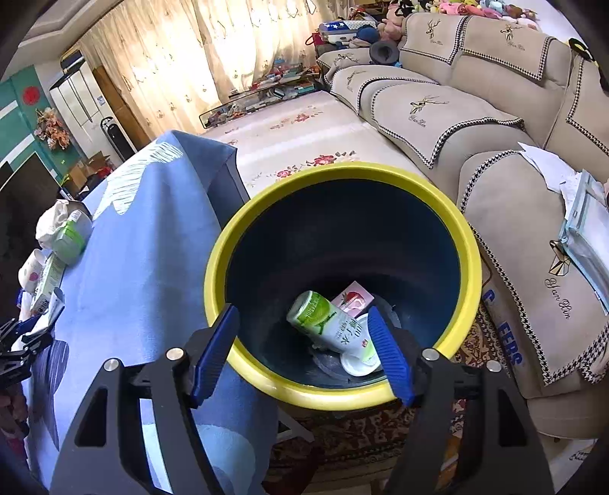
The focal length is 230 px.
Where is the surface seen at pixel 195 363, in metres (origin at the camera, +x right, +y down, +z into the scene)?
(-0.038, 0.041, 0.070)

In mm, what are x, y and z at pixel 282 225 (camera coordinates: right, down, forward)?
(-22, -26, 258)

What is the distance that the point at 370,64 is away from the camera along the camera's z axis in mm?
1319

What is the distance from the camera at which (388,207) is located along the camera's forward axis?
0.771 feet

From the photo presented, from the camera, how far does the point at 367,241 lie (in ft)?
0.908

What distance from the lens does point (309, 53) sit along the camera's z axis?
1875 millimetres

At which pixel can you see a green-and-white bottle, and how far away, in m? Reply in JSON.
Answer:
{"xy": [327, 320], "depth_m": 0.279}

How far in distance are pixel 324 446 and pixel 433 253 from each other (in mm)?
703

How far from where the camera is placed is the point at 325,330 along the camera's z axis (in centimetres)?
27.7

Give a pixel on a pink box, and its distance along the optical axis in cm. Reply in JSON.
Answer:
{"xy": [354, 299], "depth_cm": 35.8}

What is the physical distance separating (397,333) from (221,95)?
285.0 centimetres

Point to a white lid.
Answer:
(360,366)

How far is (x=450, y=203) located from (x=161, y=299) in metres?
0.247

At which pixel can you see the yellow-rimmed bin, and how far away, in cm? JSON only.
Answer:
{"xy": [343, 396], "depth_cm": 11.3}

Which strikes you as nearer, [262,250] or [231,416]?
[231,416]

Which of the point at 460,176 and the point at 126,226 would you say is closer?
the point at 126,226

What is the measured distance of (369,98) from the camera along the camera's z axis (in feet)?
3.366

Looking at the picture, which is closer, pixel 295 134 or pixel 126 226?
pixel 126 226

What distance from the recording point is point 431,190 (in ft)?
0.608

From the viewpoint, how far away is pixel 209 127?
6.733 ft

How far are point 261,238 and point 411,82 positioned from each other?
1319 mm
